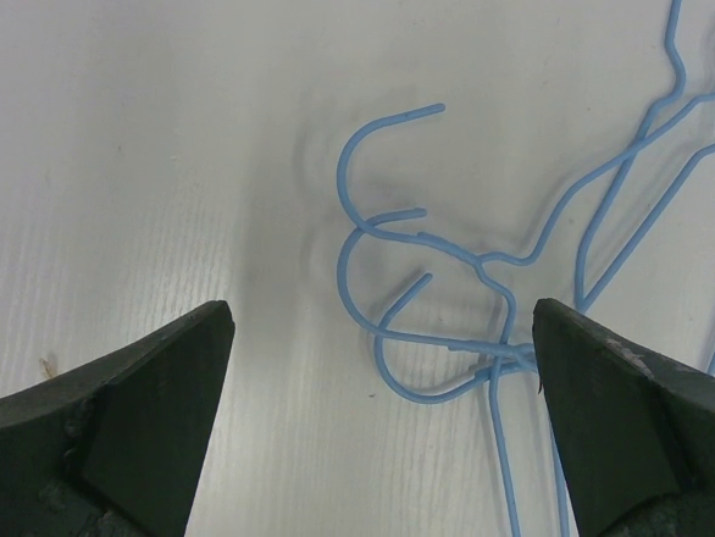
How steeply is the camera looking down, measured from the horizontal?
~84°
